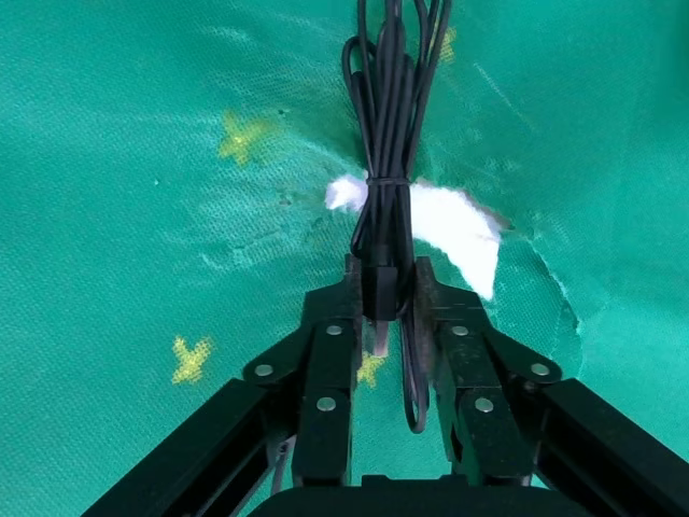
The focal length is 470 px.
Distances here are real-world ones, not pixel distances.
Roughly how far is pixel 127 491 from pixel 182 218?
0.294 ft

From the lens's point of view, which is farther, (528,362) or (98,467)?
(98,467)

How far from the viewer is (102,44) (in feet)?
0.45

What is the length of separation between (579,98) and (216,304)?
153 mm

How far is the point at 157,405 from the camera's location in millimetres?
146

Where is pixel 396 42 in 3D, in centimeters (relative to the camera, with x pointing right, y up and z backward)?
(1.6, 6.7, -14.5)

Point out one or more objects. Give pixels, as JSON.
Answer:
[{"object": "thinner tied cable", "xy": [391, 119]}]

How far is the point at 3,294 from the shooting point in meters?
0.13

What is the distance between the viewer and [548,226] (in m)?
0.18

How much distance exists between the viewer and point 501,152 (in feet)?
0.56

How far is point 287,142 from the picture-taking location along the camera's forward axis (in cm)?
15.0

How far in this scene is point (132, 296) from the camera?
0.14 meters

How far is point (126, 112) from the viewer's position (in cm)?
13.8

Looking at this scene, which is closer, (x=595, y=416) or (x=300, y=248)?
(x=595, y=416)

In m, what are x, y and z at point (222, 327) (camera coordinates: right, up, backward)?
(-0.039, -0.022, -0.149)

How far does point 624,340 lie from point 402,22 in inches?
5.98

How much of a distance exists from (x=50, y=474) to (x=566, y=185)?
19.9cm
